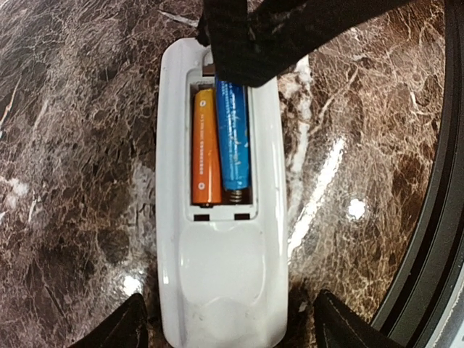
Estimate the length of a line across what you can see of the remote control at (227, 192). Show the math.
Real size ≈ 4.7 cm
Edge pixels: (155, 194), (285, 191)
Size in the image = √((285 − 155)² + (194 − 191)²) = 130 px
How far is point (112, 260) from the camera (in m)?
0.098
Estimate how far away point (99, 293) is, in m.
0.095
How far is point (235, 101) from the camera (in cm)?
8.6
